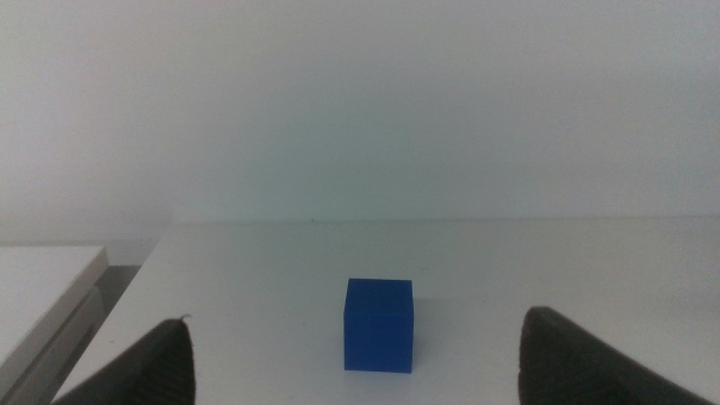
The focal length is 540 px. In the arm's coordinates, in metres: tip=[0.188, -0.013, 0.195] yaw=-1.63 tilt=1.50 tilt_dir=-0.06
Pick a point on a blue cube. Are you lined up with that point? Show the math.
Blue cube: at (379, 298)
Going straight down, the gripper lands: below the picture
Offset right in the picture ≈ 0.030 m
Offset up in the picture ≈ 0.241 m
Picture right, in the arm's axes = (cos(yaw), sin(yaw)) = (cos(-1.63), sin(-1.63)) = (-0.059, -0.998)
Picture up, in the arm's axes = (-sin(yaw), cos(yaw)) = (0.998, -0.059)
Move = offset right × picture right + offset up × picture up = 0.030 × (-0.059, -0.998) + 0.241 × (0.998, -0.059) = (0.239, -0.044) m
Goal = tip + move = (0.188, -0.013) + (0.239, -0.044) = (0.427, -0.057) m
Length of the move = √(0.239² + (-0.044)²) = 0.243 m
Lined up (within 0.02 m)? 0.243 ≥ 0.02, so no
